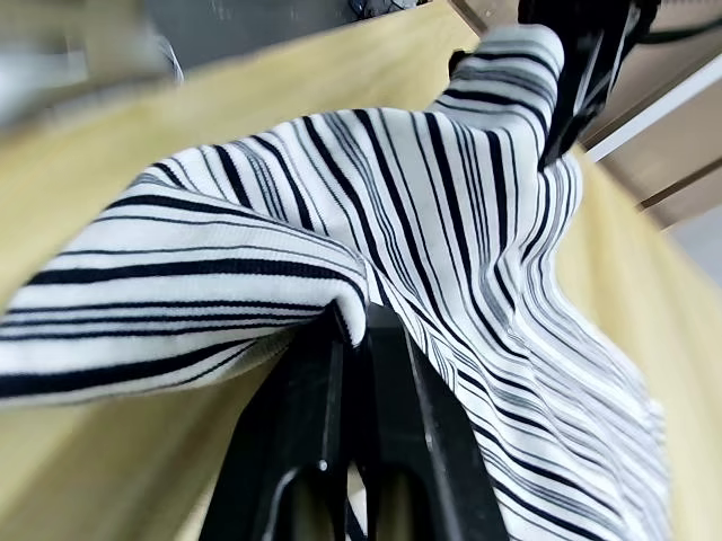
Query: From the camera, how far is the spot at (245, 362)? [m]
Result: Roughly 0.079 m.
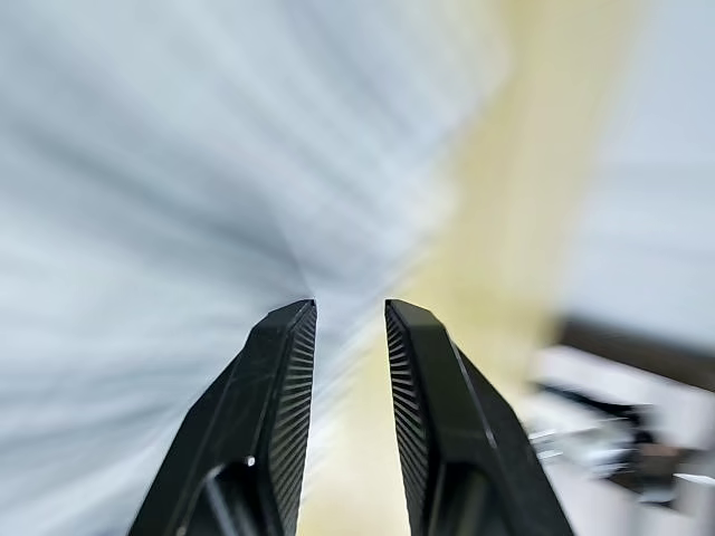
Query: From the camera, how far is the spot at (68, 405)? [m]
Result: Roughly 0.077 m.
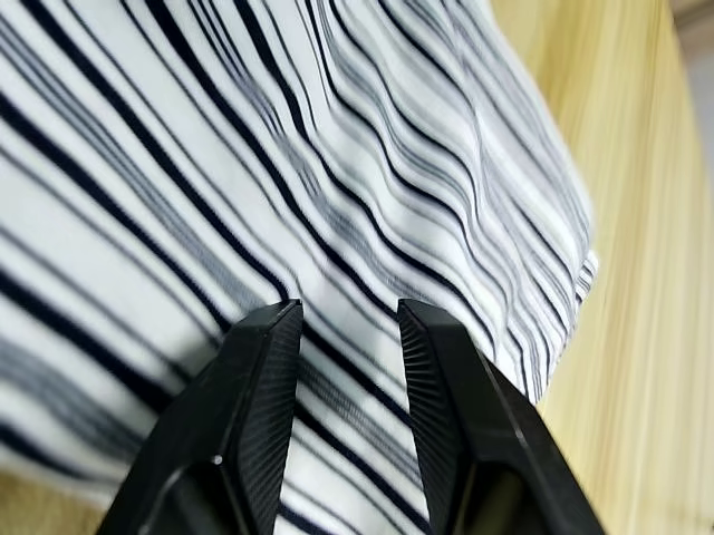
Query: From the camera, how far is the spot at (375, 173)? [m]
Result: Roughly 0.118 m.
